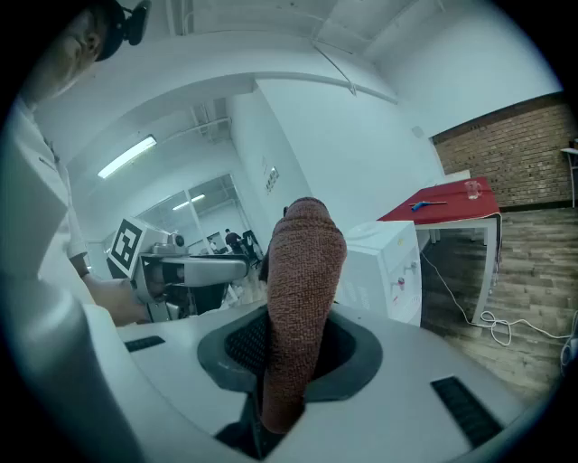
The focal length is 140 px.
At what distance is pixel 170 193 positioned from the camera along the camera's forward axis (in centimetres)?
201.0

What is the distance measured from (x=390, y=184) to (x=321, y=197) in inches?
31.36

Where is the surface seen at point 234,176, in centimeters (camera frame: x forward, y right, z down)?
(239.8, -111.6, -109.8)

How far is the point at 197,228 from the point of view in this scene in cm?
224.8

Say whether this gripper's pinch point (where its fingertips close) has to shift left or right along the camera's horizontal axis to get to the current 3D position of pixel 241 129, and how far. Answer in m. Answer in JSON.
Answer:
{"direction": "left", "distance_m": 0.677}

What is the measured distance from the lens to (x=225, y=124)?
2135mm

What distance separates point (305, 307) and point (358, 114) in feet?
5.31

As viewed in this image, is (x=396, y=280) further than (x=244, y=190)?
No

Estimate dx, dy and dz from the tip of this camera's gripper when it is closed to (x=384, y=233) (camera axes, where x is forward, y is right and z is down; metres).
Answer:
(0.333, 0.342, -0.053)

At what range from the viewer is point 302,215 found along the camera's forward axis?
87mm

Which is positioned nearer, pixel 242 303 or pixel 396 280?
pixel 396 280

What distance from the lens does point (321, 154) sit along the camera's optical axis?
81.4cm

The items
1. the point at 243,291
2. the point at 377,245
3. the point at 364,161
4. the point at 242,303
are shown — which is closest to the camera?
the point at 377,245

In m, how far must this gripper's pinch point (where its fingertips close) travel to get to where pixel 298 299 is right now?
0.05

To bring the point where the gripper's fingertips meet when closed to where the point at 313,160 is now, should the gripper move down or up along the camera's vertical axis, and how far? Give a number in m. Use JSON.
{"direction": "up", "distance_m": 0.515}

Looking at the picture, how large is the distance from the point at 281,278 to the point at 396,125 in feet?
7.51

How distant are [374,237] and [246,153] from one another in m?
2.05

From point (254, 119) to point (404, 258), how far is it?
4.961ft

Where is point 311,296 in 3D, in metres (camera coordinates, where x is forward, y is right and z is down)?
(0.066, 0.010, 0.032)

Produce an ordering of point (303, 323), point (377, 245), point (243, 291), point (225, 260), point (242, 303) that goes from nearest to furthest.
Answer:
point (303, 323) < point (225, 260) < point (377, 245) < point (242, 303) < point (243, 291)

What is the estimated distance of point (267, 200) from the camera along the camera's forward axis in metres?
1.79

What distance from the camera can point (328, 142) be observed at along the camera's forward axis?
0.84 meters

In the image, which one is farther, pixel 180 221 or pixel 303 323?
pixel 180 221

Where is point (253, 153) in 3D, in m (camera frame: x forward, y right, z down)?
(1.469, -0.469, -0.970)

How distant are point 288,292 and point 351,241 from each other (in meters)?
0.49

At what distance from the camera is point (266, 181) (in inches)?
57.65

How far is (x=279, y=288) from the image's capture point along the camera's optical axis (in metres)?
0.07
